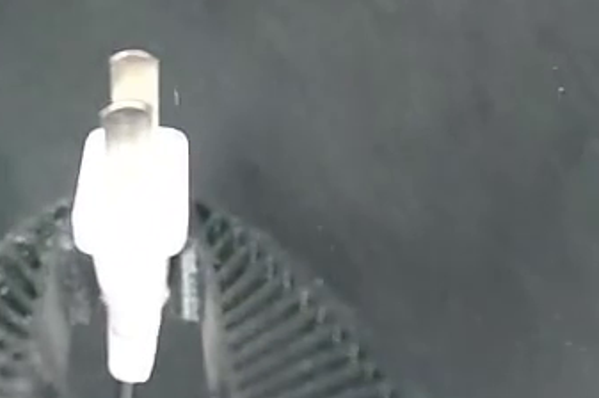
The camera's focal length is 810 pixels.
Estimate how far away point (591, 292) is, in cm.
19.2
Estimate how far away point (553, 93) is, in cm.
18.7
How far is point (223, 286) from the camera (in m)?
0.110
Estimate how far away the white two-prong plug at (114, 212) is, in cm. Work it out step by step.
True size ≈ 1.7 cm
Opposite edges: (73, 206), (187, 225)
Size in the image = √((187 - 73)² + (225 - 206)²) = 116 px
Distance from the camera = focal length · true size / size in the image = 810 · 1.7 / 116 = 11.9 cm
